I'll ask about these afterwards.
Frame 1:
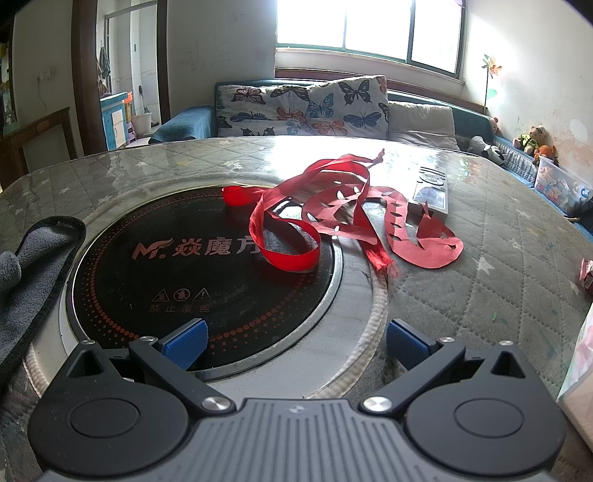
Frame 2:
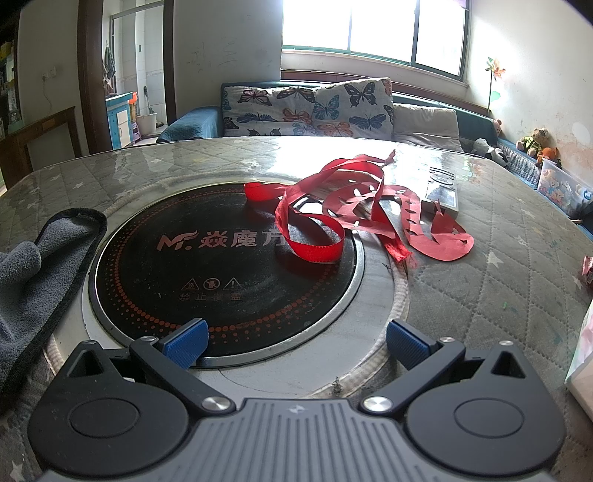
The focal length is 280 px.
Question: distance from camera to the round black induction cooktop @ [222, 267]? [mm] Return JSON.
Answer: {"value_mm": 197}

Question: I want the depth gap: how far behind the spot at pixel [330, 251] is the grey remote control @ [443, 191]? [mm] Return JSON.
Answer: {"value_mm": 87}

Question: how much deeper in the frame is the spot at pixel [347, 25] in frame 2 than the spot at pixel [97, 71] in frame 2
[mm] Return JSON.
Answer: {"value_mm": 486}

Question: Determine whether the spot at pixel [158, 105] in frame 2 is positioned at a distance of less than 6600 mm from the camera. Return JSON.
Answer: {"value": true}

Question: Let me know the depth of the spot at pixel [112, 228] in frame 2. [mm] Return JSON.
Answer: {"value_mm": 233}

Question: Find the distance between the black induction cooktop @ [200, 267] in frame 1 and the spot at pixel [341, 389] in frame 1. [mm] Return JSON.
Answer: {"value_mm": 131}

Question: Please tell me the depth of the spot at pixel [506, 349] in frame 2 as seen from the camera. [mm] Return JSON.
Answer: {"value_mm": 67}

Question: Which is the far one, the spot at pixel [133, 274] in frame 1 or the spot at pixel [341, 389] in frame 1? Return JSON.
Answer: {"value": "spot at pixel [133, 274] in frame 1"}

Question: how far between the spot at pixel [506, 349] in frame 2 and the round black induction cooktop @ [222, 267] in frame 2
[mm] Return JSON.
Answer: {"value_mm": 181}

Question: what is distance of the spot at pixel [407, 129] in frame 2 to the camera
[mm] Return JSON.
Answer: {"value_mm": 1681}

